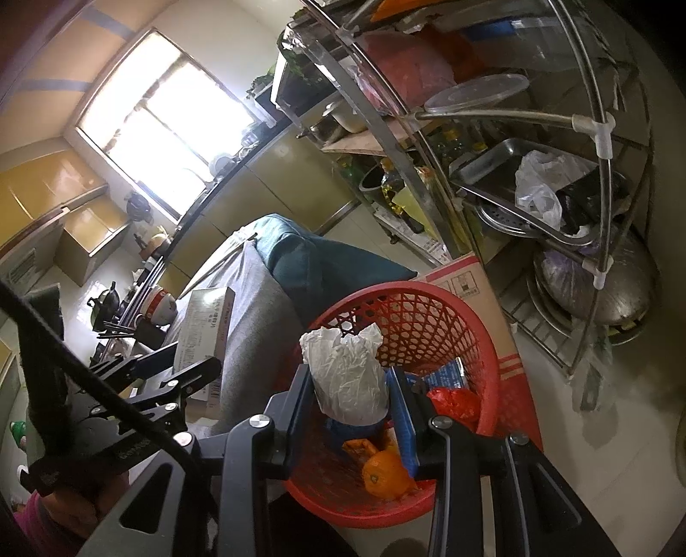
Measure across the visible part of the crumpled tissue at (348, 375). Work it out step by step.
True size: about 3.2 cm
Endpoints: (312, 379), (384, 372)
Apparent size = sqrt((384 - 312)^2 + (379 - 372)^2) = 72 px
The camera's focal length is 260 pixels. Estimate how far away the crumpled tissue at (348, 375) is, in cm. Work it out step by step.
Depth = focal length * true size / apparent size = 260 * 3.2 / 72 = 11.6 cm
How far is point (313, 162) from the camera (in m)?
1.486
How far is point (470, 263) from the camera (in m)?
0.391
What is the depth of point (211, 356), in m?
0.182
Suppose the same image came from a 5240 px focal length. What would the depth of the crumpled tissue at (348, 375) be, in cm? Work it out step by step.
Depth = focal length * true size / apparent size = 5240 * 3.2 / 72 = 232.9 cm
